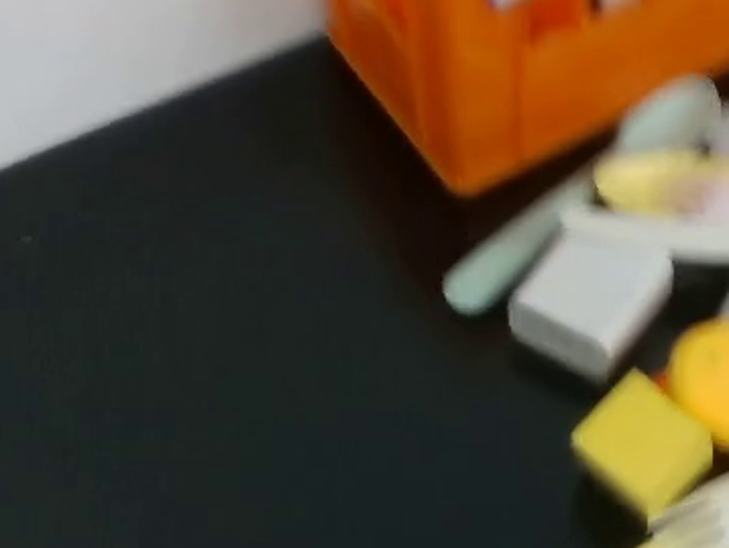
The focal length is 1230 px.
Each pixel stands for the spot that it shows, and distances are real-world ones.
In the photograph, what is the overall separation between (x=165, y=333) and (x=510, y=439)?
148 mm

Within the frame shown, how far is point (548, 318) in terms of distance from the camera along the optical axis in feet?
1.55

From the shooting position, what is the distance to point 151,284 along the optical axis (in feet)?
1.71

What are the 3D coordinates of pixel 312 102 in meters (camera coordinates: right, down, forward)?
(-0.024, -0.078, 0.568)

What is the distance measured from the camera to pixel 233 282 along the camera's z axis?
0.52 metres

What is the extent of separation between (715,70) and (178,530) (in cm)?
33.3

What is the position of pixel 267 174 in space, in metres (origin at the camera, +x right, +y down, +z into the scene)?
(-0.043, -0.044, 0.548)

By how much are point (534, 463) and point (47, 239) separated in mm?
234

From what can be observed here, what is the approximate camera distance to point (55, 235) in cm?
54.2

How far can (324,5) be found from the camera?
0.58 metres

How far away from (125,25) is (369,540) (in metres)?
0.25

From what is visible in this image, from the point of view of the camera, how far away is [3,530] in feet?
1.53

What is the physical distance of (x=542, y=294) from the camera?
18.98 inches

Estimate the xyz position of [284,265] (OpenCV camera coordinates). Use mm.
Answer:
(-34, -3, 518)

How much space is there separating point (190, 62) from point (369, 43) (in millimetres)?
87

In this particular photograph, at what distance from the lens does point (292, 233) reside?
527 mm

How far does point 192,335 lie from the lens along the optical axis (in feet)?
1.65

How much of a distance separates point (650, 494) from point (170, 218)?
0.24 m
